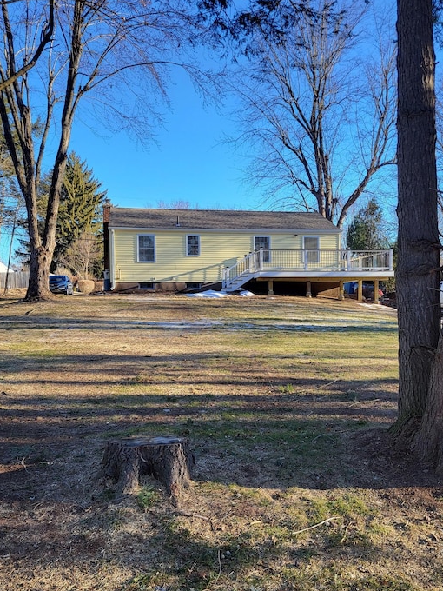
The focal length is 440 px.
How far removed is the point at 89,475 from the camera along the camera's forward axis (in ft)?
9.26

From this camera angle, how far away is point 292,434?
3.57 meters

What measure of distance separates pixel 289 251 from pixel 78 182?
22.3 metres

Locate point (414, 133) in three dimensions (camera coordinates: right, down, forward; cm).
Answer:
(134, -112, 311)

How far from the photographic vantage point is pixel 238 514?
7.92 feet

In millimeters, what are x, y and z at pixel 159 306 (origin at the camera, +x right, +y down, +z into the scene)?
(-1970, 361, 14220)

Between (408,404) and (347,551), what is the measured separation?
133 cm

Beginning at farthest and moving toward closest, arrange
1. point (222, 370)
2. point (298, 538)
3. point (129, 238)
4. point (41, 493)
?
point (129, 238), point (222, 370), point (41, 493), point (298, 538)

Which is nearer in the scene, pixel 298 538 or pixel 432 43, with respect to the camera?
pixel 298 538

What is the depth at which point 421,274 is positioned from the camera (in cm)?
300

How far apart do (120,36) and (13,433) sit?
1150cm

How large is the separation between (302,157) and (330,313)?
1685cm

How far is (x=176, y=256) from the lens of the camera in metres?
21.3

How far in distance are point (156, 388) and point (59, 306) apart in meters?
9.13

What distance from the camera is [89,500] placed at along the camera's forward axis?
100 inches

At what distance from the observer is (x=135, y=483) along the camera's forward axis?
2.60 meters

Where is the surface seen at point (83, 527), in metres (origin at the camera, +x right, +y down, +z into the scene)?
(-0.72, 1.21, 2.29)

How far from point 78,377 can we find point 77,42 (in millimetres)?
11532

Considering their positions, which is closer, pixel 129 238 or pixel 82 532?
pixel 82 532

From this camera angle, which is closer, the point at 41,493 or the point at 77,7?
the point at 41,493

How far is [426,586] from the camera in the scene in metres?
1.85

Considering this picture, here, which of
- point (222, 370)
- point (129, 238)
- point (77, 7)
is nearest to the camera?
point (222, 370)

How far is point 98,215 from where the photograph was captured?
3861 centimetres
